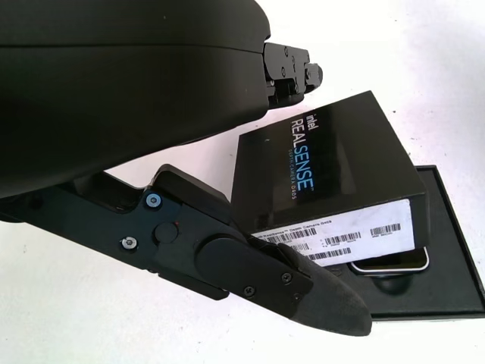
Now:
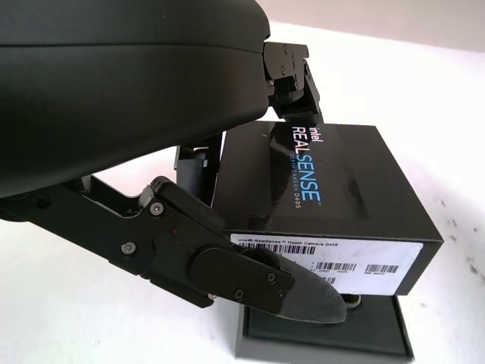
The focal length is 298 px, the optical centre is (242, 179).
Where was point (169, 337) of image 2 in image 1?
[247, 309]
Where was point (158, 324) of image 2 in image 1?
[234, 299]
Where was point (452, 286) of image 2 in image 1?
out of view
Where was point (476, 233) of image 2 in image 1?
out of view
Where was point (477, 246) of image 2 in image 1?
out of view
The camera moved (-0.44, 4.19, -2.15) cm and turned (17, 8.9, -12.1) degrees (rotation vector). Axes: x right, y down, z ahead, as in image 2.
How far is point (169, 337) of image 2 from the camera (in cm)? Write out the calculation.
In image 1: (247, 309)
Lens distortion: small
Without the rotation = (247, 309) rotated by (-17, -8.9, 12.1) degrees = (152, 430)
Parallax in y = 430 - 337 = 93 px
Pixels from centre = 430 - 179 = 251 px
Depth = (focal length * move down - pixels from centre * move ahead) / parallax = (298 * 4.19 - 251 * (-2.15)) / 93 = (1248.62 - (-539.65)) / 93 = 1788.27 / 93 = 19.2 cm
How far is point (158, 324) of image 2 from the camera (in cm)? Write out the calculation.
In image 1: (234, 299)
Lens distortion: small
Without the rotation = (234, 299) rotated by (-17, -8.9, 12.1) degrees = (139, 413)
Parallax in y = 413 - 324 = 89 px
Pixels from centre = 413 - 179 = 234 px
Depth = (focal length * move down - pixels from centre * move ahead) / parallax = (298 * 4.19 - 234 * (-2.15)) / 89 = (1248.62 - (-503.1)) / 89 = 1751.72 / 89 = 19.7 cm
